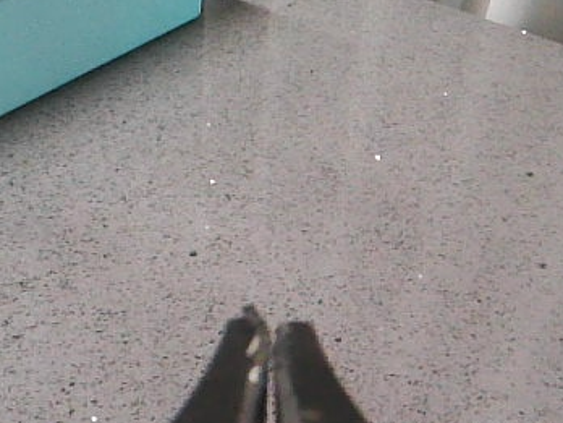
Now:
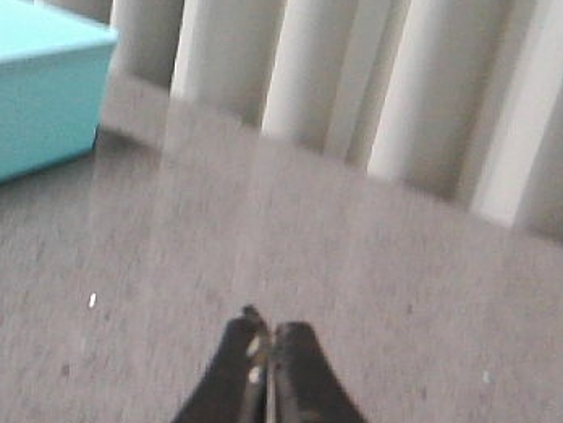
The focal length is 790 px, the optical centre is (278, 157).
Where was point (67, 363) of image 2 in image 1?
[194, 246]
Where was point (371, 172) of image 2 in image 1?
[490, 21]
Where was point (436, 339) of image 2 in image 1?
[557, 205]
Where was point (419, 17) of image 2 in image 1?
out of view
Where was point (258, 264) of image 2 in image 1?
[371, 133]
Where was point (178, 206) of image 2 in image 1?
[289, 74]
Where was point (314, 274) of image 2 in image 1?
[429, 141]
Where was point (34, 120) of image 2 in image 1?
out of view
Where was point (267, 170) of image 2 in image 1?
[378, 26]
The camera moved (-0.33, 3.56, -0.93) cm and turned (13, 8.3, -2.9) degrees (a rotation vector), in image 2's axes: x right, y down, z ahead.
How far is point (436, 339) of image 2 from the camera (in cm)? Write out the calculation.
Match in image 1: (557, 205)
Lens distortion: small
Without the rotation = (557, 205) rotated by (-13, -8.3, 2.9) degrees = (435, 397)
Disparity in y = 397 - 339 = 58 px
Pixels from centre = 397 - 157 = 240 px
Depth = (focal length * move down - pixels from centre * move ahead) / disparity = (790 * 3.56 - 240 * (-0.93)) / 58 = (2812.4 - (-223.2)) / 58 = 3035.6 / 58 = 52.3 cm
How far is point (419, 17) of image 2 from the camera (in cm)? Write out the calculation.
Match in image 1: out of view, so can't triangulate
Depth by eye ≈ 70.7 cm
